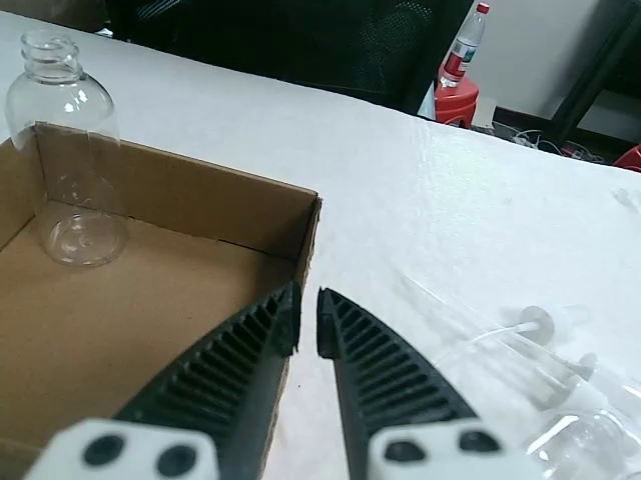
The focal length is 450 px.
depth from camera for pixel (x=87, y=273) 9.3 inches from the camera.
How far is pixel (x=605, y=40) away from pixel (x=155, y=266)? It's about 62.8 inches.
Distance of pixel (x=136, y=275) from the lens? The camera is 9.5 inches from pixel (x=136, y=275).
How far does pixel (x=605, y=40) lie from the point of view of this shot? Depth: 54.0 inches.
What distance separates pixel (x=155, y=266) from the camera? Close to 9.8 inches.
depth from camera for pixel (x=487, y=47) Depth: 57.4 inches.
Do you think pixel (x=478, y=384) or pixel (x=251, y=55) is closer to the camera? Closer: pixel (x=478, y=384)
I want to know how far pixel (x=487, y=47) is from pixel (x=87, y=273). About 59.9 inches.
